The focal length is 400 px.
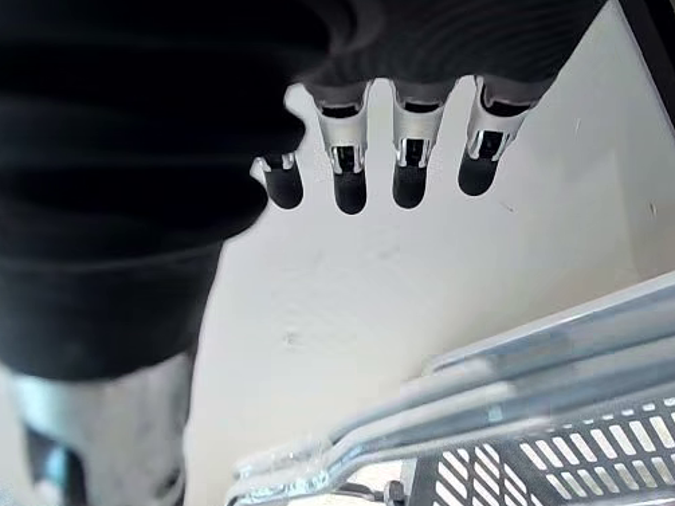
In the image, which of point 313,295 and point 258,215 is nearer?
point 258,215

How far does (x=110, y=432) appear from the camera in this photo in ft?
0.230

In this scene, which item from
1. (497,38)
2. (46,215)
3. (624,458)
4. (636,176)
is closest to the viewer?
(46,215)

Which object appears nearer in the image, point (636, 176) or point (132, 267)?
point (132, 267)

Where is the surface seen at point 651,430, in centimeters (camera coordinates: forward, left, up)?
(28.4, -22.8, -12.9)

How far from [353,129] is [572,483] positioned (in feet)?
1.120

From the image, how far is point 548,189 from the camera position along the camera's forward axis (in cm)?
51.3

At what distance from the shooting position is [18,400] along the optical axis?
0.066 meters

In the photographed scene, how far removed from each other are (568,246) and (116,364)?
0.574 meters

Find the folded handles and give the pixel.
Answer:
(558,375)

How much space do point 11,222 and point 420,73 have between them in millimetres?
70

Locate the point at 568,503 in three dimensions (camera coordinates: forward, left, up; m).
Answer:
(0.332, -0.195, -0.212)

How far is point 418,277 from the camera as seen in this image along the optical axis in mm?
562

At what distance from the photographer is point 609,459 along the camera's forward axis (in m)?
0.302

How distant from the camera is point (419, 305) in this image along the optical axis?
57.2 cm

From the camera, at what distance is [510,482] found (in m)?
0.311

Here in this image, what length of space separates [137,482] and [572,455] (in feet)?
1.113

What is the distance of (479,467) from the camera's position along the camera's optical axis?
29.6 cm
